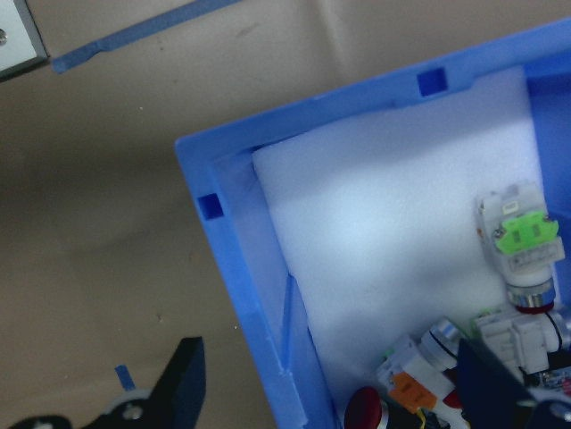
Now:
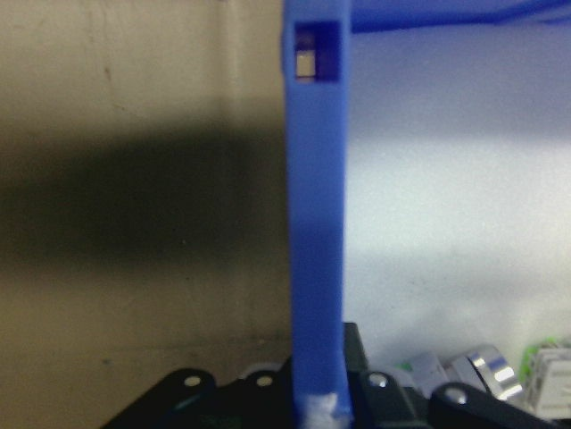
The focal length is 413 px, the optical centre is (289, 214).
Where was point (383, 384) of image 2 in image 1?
on the gripper
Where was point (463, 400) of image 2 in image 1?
on the gripper
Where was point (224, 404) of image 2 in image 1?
on the gripper
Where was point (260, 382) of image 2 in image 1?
on the gripper
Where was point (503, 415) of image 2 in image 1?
on the gripper
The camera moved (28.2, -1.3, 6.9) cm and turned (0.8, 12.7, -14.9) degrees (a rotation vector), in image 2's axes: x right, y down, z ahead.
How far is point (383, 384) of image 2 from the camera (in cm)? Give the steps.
Match in image 1: it moves with the camera, so can't triangulate
Depth: about 10.9 cm
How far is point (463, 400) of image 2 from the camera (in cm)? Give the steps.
Match in image 1: it moves with the camera, so can't triangulate
Depth: about 10.1 cm
